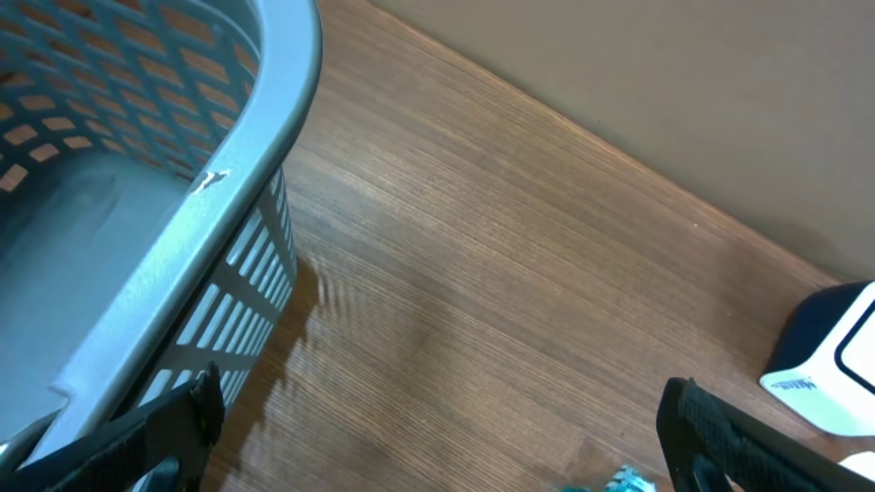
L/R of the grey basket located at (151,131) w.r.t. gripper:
left
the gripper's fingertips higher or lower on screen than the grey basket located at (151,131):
lower
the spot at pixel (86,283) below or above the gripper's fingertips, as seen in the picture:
above
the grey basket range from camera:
32.0 centimeters
